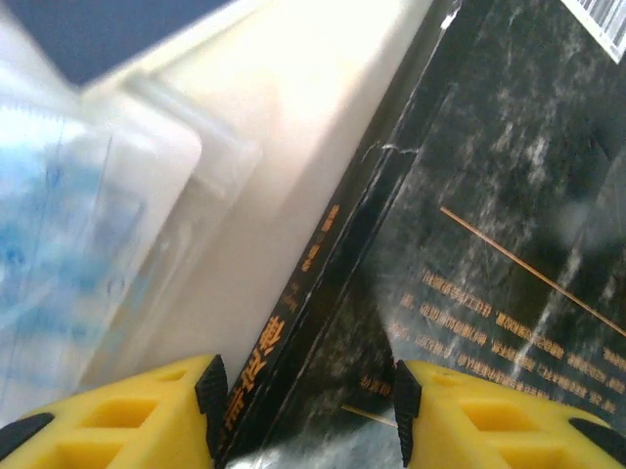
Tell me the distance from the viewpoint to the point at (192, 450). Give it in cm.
7.1 cm
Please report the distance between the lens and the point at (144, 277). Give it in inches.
3.3 in
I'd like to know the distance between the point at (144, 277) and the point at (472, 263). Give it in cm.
8.0 cm
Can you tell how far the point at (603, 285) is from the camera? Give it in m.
0.118 m
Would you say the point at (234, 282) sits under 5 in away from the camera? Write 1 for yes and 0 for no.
1
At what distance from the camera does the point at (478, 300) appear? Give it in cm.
10.1 cm
